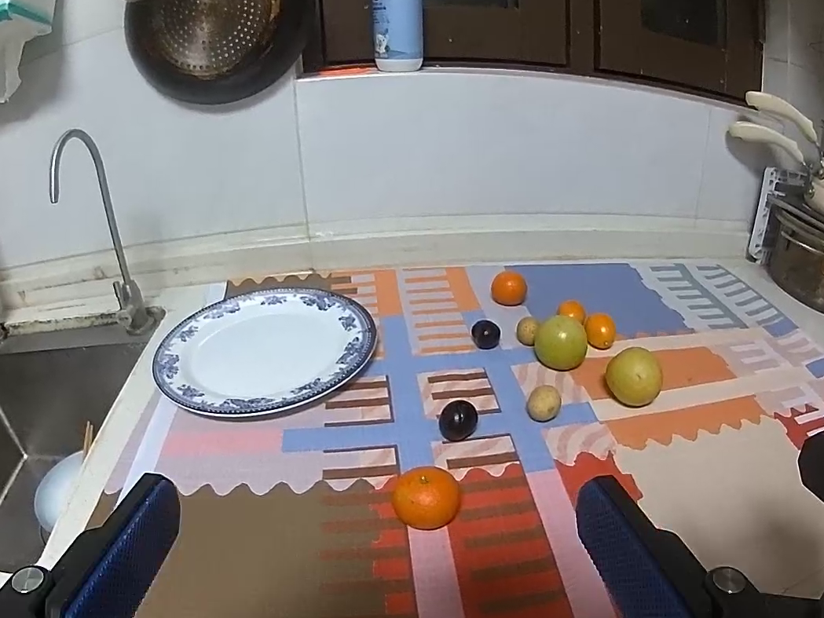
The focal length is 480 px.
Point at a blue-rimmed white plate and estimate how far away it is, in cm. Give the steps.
Pixel: (263, 351)
Edges: (157, 386), (370, 317)
Span in the image = sqrt((370 - 157)^2 + (386 - 317)^2) = 224 px
Real span: about 21.7 cm
Depth = focal length * real span / span in the image = 480 * 21.7 / 224 = 46.5 cm
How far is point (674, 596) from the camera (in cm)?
6.2
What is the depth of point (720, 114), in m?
0.525
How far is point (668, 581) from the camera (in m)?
0.065
